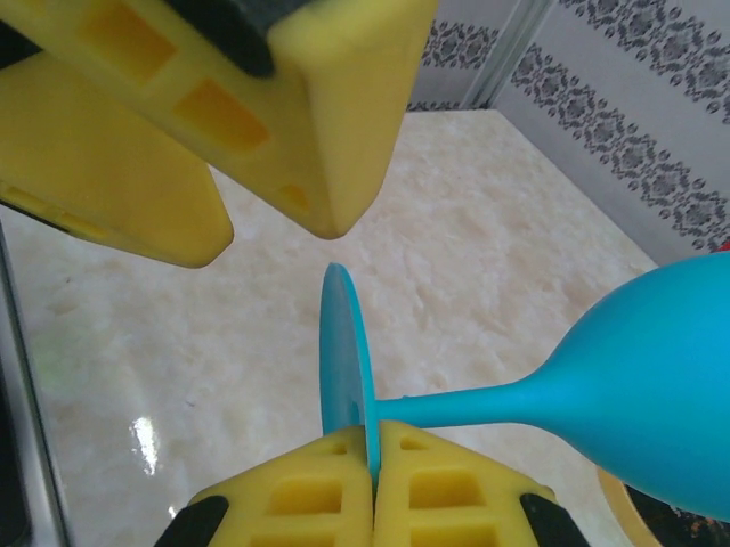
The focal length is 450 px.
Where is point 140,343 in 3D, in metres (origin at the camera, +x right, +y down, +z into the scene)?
(-0.157, 0.046, 0.313)

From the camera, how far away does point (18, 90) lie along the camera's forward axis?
0.089 m

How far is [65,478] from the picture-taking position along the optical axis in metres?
0.250

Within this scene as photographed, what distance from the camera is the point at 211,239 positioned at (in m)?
0.114

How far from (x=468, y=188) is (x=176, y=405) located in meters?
0.437

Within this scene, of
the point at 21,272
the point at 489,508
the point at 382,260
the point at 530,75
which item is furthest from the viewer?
the point at 530,75

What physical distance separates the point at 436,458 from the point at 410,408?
0.035 meters

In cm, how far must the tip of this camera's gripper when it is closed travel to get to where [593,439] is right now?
6.1

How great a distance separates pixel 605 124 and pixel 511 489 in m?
0.748

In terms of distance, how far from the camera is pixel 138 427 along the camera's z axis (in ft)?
0.914

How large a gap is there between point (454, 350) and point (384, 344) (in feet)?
0.222

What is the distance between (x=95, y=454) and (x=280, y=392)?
0.387 ft

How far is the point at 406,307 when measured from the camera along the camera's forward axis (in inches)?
16.47

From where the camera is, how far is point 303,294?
387mm

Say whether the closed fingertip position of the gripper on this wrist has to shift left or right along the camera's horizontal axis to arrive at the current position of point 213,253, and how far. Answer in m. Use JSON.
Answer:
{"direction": "left", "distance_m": 0.039}

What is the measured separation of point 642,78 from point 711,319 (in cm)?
66.7

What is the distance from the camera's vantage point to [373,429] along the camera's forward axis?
0.252 feet

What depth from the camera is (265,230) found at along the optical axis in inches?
16.50

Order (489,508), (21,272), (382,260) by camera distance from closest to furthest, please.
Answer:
(489,508) < (21,272) < (382,260)

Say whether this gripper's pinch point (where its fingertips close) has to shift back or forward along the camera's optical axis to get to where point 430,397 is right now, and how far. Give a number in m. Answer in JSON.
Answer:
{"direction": "forward", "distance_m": 0.019}

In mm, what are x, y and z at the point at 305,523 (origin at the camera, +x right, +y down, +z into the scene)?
(-8, 32, 58)

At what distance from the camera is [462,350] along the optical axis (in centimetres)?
40.8

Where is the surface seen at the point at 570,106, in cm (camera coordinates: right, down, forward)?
(32.7, -27.4, 70.9)

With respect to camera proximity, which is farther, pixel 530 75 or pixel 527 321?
pixel 530 75

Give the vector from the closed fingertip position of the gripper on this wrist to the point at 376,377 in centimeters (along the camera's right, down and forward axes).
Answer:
(0.9, 4.4, 26.7)

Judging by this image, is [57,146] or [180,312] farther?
[180,312]
